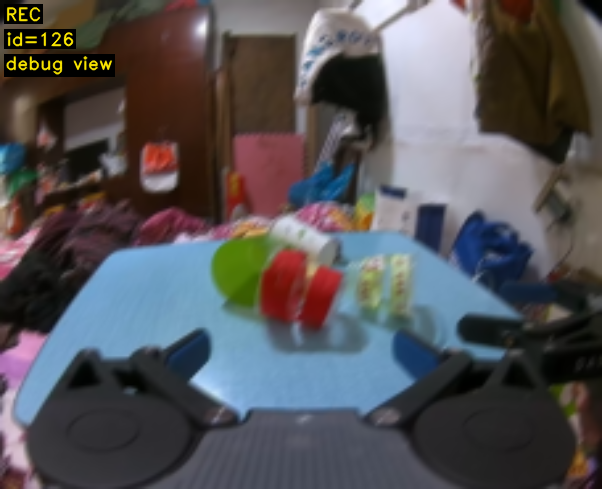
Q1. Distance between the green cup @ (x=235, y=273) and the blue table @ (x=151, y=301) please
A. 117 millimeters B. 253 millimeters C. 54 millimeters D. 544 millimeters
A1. A

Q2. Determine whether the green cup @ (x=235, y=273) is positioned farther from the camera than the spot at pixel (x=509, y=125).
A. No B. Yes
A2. A

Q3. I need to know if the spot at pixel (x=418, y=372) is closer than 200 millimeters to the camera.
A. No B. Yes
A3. B

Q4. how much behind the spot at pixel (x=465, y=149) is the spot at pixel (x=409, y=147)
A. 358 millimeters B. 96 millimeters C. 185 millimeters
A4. A

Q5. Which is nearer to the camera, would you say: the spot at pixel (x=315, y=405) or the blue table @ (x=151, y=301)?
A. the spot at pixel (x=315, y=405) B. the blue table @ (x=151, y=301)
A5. A

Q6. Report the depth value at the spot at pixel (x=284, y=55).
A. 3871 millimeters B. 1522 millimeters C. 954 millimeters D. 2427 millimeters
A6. D

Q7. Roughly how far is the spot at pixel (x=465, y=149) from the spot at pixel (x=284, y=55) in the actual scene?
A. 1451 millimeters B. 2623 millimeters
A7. B

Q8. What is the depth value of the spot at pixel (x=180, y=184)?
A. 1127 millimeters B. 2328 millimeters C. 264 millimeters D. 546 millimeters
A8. B

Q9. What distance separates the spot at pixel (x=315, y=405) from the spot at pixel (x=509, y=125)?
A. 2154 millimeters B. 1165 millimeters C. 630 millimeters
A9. C

